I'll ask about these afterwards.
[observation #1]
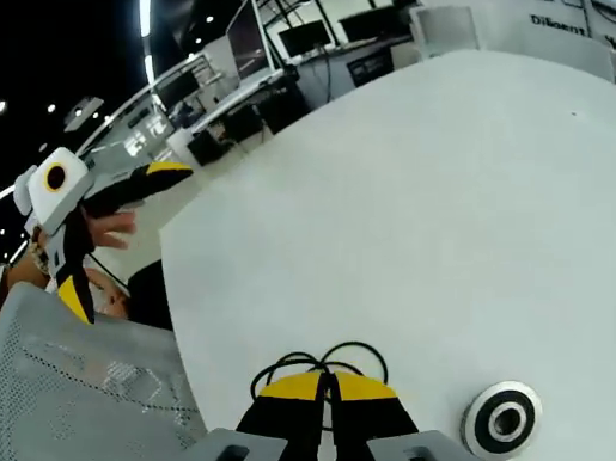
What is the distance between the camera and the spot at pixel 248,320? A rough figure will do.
19 cm.

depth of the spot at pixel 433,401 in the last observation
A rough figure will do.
10 cm.

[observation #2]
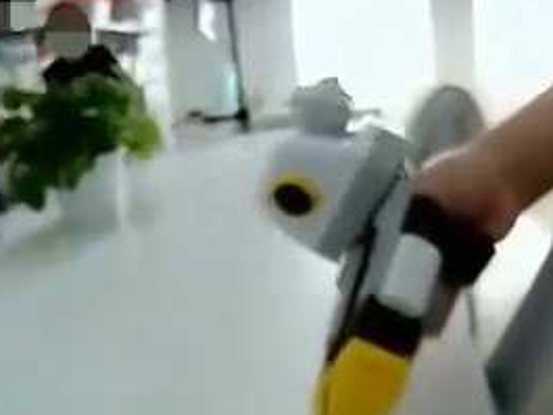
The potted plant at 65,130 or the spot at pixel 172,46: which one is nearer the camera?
The potted plant at 65,130.

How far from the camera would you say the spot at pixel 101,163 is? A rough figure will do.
78 cm.

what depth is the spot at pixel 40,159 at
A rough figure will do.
72 cm.

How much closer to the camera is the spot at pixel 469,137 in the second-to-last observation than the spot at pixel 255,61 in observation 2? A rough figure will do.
510 cm.

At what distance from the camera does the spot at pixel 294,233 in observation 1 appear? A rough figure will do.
25 cm.

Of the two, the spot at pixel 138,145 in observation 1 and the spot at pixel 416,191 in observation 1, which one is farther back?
The spot at pixel 138,145 in observation 1.

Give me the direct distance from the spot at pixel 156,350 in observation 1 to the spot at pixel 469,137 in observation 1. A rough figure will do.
42 cm.

